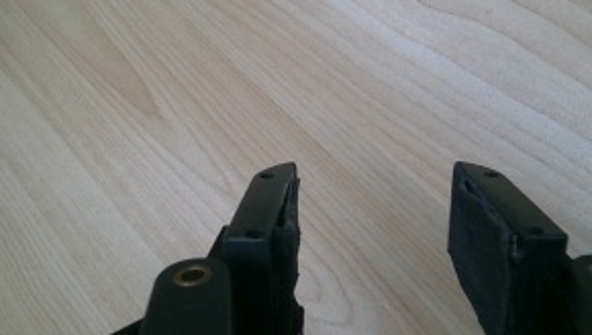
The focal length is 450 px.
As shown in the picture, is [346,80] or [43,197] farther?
[43,197]

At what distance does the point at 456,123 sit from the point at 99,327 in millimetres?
158

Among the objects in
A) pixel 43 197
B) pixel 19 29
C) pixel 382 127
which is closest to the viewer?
pixel 382 127

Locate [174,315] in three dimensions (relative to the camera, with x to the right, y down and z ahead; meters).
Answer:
(-0.017, 0.021, 0.063)

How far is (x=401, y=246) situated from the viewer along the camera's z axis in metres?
0.153

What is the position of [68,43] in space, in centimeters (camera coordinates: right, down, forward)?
(-10.9, -6.0, 22.4)

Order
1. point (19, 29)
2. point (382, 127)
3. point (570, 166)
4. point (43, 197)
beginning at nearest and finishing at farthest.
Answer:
point (570, 166) → point (382, 127) → point (43, 197) → point (19, 29)

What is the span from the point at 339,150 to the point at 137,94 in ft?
0.318

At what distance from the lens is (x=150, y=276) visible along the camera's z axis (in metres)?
0.180

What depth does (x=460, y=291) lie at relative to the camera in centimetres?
14.3

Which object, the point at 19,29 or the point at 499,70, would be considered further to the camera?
the point at 19,29

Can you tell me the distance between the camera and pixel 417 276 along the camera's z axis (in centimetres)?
14.9

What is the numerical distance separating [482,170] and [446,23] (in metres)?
0.096

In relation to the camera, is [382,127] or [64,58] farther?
[64,58]

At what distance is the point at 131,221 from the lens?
0.188 metres

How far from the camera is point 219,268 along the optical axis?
7.3 cm

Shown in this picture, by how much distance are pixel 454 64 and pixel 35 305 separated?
194 millimetres

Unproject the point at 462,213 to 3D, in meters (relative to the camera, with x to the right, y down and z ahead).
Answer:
(0.036, 0.010, 0.093)

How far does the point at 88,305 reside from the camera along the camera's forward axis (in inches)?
7.26

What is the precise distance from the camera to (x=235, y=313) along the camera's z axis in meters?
0.073

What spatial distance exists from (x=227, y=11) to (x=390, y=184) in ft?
0.354

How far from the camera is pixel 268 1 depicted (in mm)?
196
